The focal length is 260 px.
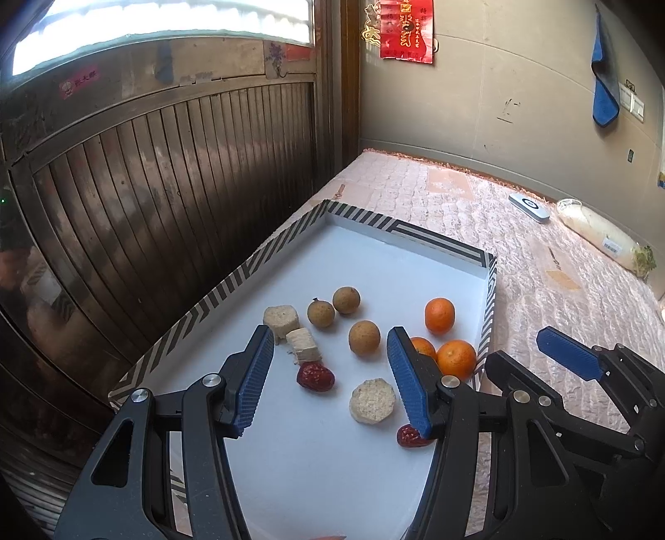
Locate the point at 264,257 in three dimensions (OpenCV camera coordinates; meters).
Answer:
(-0.065, -0.014, 0.253)

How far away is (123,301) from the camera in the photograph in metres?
0.233

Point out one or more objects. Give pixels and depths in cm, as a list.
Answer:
- remote (529, 207): 38.7 cm
- slatted door (166, 175): 25.8 cm
- mattress (540, 258): 29.8 cm
- pale cut cube (306, 351): 18.1 cm
- wrinkled dark-red dried date (315, 376): 17.1 cm
- shallow striped cardboard tray (233, 283): 22.4 cm

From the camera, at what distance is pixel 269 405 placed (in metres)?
0.169

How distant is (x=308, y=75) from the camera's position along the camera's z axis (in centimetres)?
46.1

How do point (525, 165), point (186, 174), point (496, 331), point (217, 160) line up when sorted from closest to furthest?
point (496, 331), point (186, 174), point (217, 160), point (525, 165)

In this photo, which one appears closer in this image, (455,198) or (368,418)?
(368,418)

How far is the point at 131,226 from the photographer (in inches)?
9.01

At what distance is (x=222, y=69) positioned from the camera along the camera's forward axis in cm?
25.6

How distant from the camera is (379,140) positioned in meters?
0.748

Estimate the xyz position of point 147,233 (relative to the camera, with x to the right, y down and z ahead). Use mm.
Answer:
(-222, -47, 254)

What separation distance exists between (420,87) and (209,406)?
33.31 inches

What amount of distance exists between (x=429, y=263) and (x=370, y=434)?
199mm

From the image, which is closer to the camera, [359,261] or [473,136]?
[359,261]

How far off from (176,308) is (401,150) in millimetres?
764

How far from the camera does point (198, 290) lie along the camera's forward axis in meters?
0.366

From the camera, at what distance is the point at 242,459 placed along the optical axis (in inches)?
5.36

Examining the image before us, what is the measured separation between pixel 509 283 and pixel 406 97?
655mm
